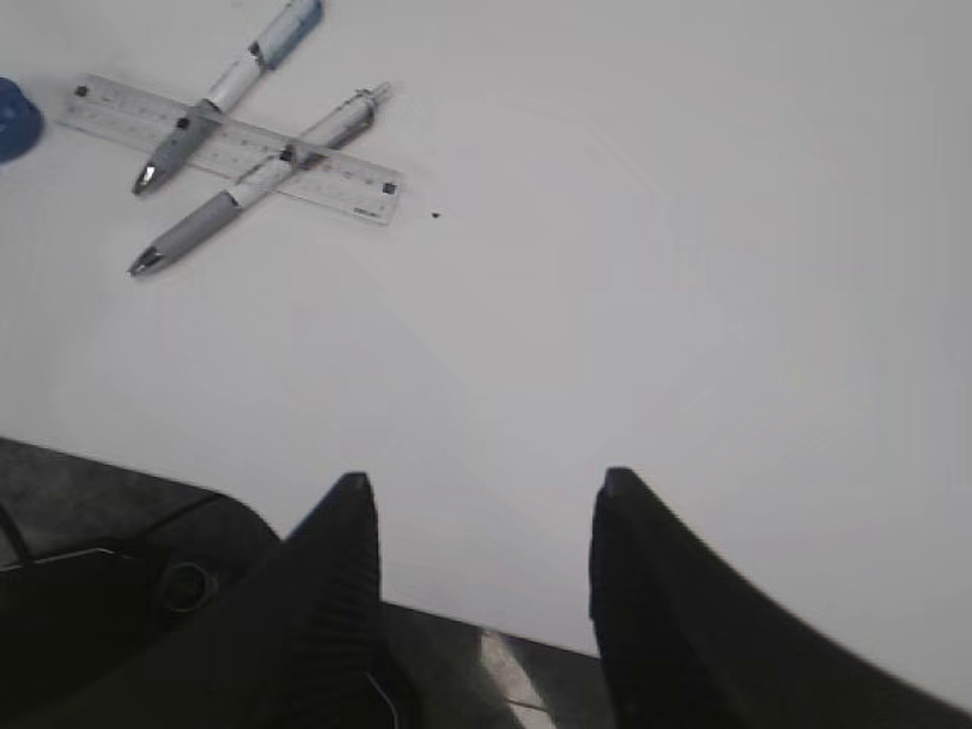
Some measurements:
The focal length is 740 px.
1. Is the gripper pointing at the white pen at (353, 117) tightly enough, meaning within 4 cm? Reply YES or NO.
NO
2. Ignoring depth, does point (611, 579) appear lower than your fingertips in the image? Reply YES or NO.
YES
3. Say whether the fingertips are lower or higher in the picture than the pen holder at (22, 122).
lower
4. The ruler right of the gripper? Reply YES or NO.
NO
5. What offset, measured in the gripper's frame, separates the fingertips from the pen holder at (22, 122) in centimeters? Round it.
left 20 cm; up 2 cm; forward 26 cm
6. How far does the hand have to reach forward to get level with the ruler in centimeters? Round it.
26 cm
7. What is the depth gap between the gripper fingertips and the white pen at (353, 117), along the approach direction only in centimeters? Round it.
27 cm
